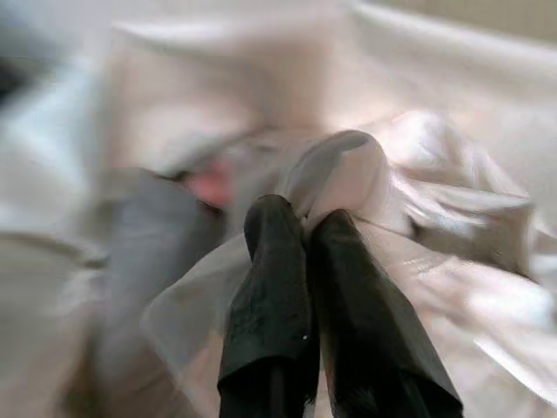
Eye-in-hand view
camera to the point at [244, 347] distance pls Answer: about 5.7 cm
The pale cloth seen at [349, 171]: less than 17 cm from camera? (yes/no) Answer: yes
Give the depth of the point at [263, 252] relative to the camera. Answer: about 6.6 cm
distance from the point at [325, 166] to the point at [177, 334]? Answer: about 5.8 cm
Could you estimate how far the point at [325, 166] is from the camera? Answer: about 9.0 cm
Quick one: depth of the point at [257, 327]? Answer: about 5.6 cm
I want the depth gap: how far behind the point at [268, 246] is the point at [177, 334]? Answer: about 2.4 cm
